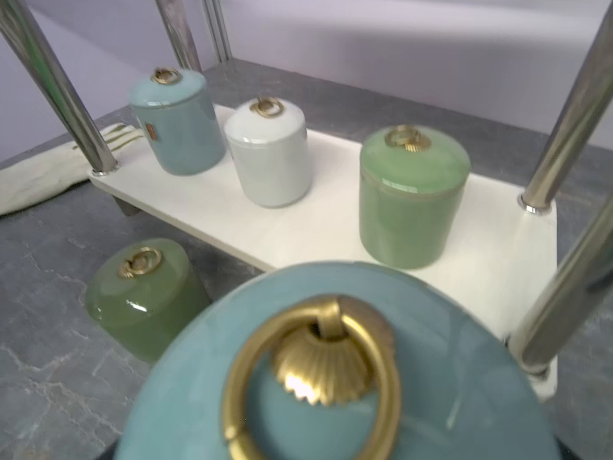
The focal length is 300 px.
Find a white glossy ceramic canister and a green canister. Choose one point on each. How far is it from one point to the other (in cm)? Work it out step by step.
White glossy ceramic canister: pixel (264, 130), depth ~ 26.2 cm
Green canister: pixel (416, 165), depth ~ 20.6 cm
Offset across the image ~ 12.2 cm
Depth offset = 26.2 - 20.6 = 5.6 cm
Straight-line distance = sqrt(offset across the image**2 + depth offset**2) = sqrt(12.2**2 + 5.6**2) = 13.4 cm
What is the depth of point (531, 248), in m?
0.268
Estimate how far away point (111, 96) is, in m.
0.645
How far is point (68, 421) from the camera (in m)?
0.242
